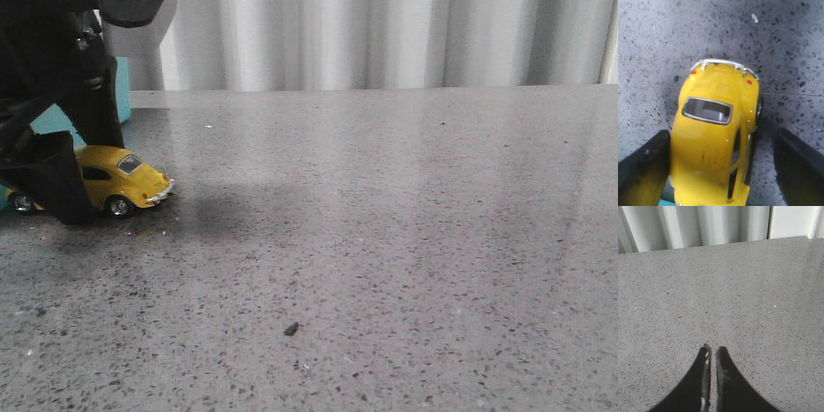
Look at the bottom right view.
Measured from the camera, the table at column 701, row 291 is 52 cm away.
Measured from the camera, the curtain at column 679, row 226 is 62 cm away.
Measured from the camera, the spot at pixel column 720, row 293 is 51 cm away.
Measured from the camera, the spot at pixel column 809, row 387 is 35 cm away.
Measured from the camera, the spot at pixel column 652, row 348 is 42 cm away.
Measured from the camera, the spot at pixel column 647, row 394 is 35 cm away.
